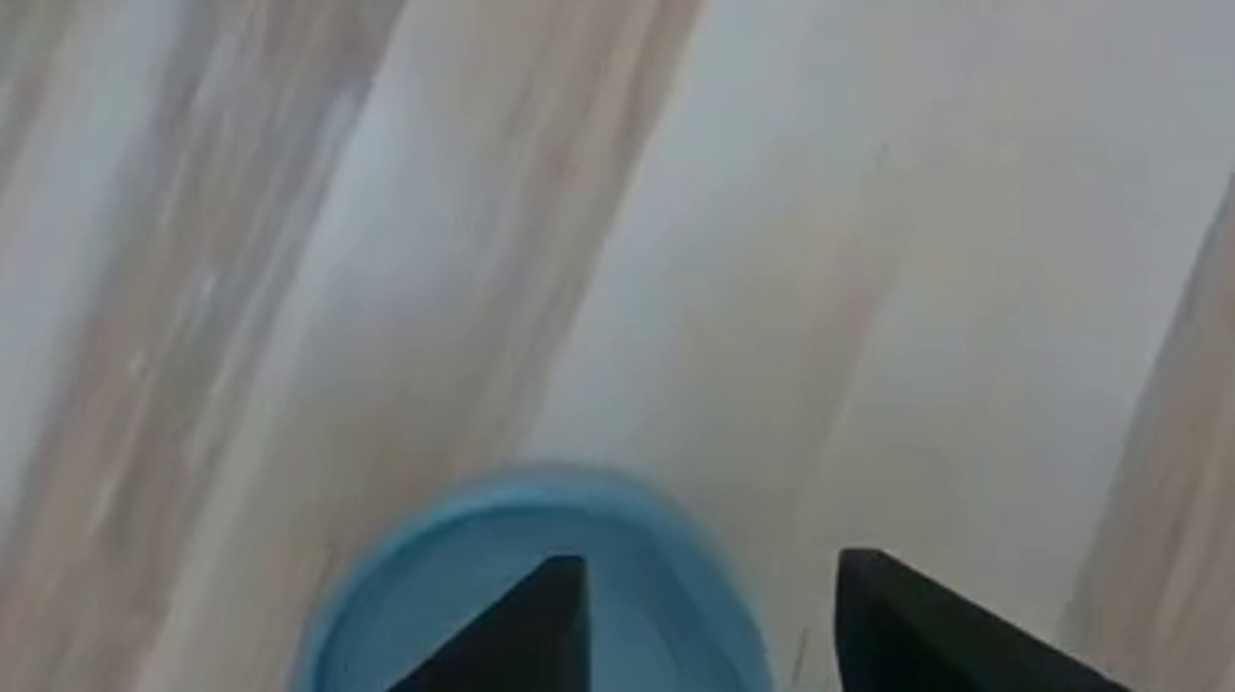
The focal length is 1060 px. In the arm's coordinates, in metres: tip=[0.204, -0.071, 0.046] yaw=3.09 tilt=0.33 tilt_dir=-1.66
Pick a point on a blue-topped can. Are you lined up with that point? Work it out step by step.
Blue-topped can: at (664, 683)
Where the gripper would land: (666, 511)
Offset right in the picture ≈ -0.001 m
Offset up in the picture ≈ -0.027 m
Picture right, in the arm's axes = (cos(yaw), sin(yaw)) = (cos(3.09), sin(3.09)) = (-0.999, 0.052)
Picture up, in the arm's axes = (-sin(yaw), cos(yaw)) = (-0.052, -0.999)
Move = offset right · picture right + offset up · picture up = -0.001 · (-0.999, 0.052) + (-0.027) · (-0.052, -0.999) = (0.002, 0.027) m
New position = tip + move = (0.204, -0.071) + (0.002, 0.027) = (0.206, -0.044) m
Length of the move = √(0.002² + 0.027²) = 0.027 m
Lined up (within 0.02 m)? 0.027 ≥ 0.02, so no
